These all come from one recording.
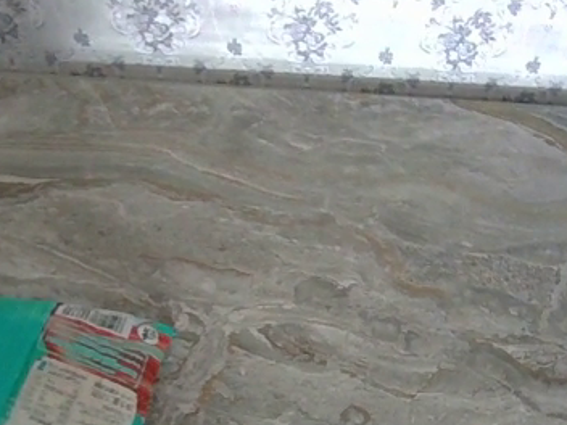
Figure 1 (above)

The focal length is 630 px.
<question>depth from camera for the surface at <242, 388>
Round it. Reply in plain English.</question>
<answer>Depth: 0.31 m.</answer>
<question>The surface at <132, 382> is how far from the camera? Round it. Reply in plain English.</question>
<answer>I'd say 0.28 m.</answer>
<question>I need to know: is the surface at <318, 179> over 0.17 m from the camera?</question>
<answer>Yes</answer>
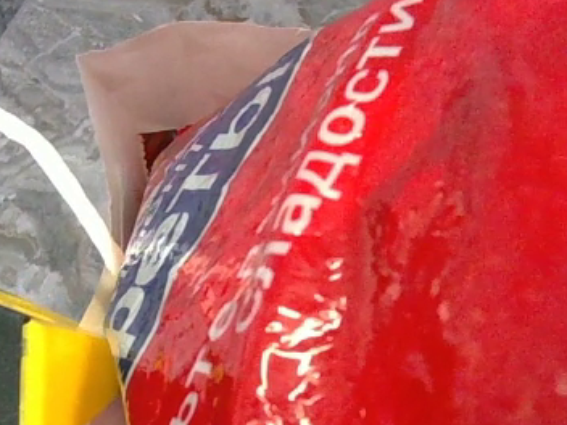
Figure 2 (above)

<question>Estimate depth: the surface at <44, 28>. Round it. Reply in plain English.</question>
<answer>Maybe 0.58 m.</answer>
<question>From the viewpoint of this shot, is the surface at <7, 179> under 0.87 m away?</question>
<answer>Yes</answer>
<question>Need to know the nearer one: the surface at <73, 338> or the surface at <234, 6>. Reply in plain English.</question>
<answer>The surface at <73, 338>, it seems.</answer>
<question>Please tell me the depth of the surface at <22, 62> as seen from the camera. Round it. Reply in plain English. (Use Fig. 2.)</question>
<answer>I'd estimate 0.57 m.</answer>
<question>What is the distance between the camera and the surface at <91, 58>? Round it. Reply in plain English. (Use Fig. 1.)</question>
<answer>0.50 m, roughly.</answer>
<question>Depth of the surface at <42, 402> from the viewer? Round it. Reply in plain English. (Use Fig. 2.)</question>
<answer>It's 0.14 m away.</answer>
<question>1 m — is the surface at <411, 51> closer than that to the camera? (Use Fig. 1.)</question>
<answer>Yes</answer>
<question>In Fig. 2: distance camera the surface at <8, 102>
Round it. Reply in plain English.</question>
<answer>About 0.56 m.</answer>
